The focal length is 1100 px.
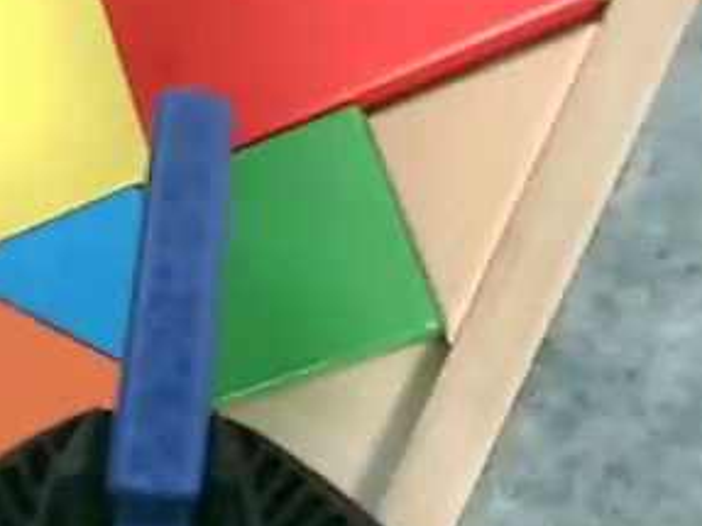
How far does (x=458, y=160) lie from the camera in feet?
0.515

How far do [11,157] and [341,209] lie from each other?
55 mm

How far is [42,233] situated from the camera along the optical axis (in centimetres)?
16.7

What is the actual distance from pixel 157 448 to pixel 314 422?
53 millimetres

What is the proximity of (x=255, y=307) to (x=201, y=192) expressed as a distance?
0.130 feet

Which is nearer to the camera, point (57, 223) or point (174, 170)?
point (174, 170)

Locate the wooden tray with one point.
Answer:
(607, 121)

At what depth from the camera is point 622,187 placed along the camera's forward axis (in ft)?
0.529

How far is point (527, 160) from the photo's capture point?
0.509 ft

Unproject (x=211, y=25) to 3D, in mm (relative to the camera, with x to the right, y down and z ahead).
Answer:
(-21, -36, 167)

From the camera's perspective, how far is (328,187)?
0.159 meters

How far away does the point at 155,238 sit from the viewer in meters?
0.119

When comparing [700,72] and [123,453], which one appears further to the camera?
[700,72]

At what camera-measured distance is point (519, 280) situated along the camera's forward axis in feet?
0.503

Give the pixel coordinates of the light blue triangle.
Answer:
(57,267)

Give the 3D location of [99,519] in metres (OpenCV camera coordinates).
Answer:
(-0.026, 0.027, 0.113)

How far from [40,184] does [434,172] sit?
0.201 ft

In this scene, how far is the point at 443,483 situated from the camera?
0.152 metres
